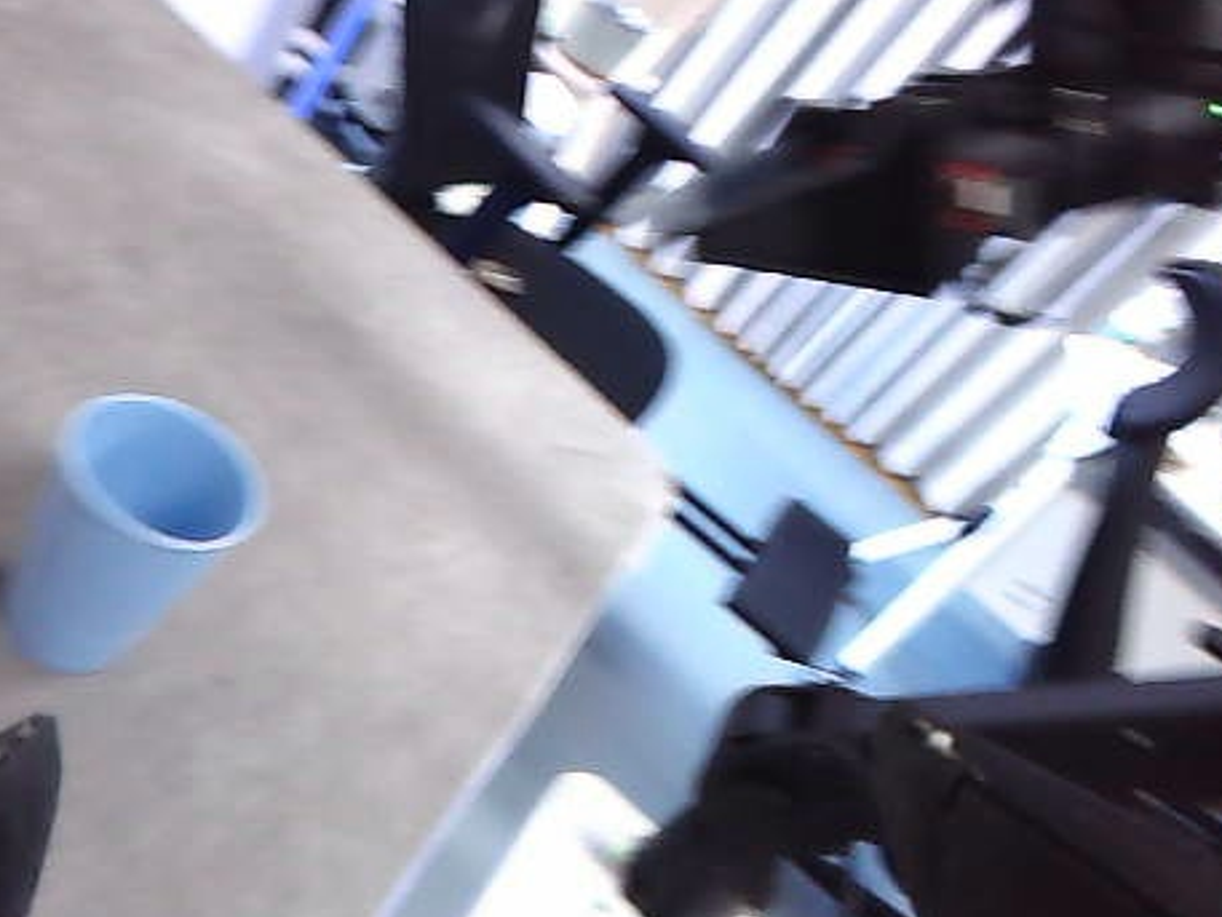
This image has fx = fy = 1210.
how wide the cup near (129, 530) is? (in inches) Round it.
3 in
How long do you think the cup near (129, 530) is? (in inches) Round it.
5 in
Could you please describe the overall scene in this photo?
The view is tilted and somewhat blurry, showing a greyish-beige tabletop with a light blue cup standing on it. Beyond the table there is a black chair, a pale blue floor and a white, ridged surface that looks like a curtain or panel. Dark equipment fills parts of the right side, and dark gripper parts show near the bottom edge.
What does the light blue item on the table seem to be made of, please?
It looks like plastic.
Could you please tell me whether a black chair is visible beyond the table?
Yes, there is.
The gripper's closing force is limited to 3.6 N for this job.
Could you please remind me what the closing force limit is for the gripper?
The gripper's closing force limit is 3.6 N.
